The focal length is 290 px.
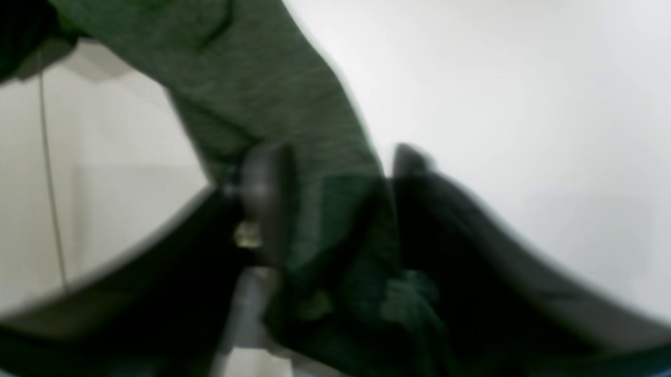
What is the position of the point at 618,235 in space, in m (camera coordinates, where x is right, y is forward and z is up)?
(0.120, 0.121, -0.020)

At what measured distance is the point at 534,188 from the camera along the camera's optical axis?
0.119 m

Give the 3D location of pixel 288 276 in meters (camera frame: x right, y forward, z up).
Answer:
(-0.017, 0.104, -0.031)

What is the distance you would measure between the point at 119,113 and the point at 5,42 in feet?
0.126

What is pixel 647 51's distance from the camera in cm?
11.1

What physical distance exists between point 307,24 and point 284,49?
0.017 meters

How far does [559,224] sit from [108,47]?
7.17 inches

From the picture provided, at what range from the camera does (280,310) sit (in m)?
0.107

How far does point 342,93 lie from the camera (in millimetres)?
105

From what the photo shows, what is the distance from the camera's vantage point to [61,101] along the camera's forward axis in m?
0.114

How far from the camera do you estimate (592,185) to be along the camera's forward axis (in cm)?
11.9

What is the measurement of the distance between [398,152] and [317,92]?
4.0 centimetres

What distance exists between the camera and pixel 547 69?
0.112 metres

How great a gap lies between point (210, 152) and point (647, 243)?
182mm

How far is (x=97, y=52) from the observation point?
4.13 inches

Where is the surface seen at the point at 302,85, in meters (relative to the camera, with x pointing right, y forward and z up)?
(-0.011, 0.101, 0.036)

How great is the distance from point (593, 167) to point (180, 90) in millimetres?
161

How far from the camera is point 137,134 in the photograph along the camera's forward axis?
0.116m
